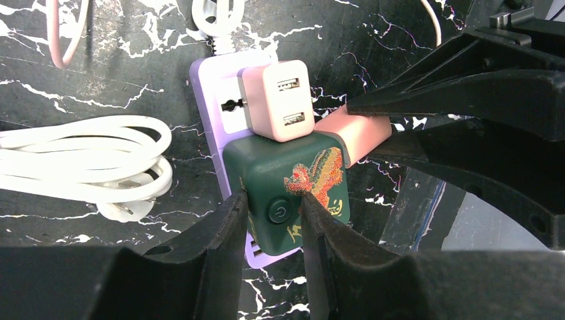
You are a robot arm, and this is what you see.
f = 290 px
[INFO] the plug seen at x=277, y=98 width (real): 1.4 inches.
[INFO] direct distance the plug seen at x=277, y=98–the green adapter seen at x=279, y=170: 1.4 inches.
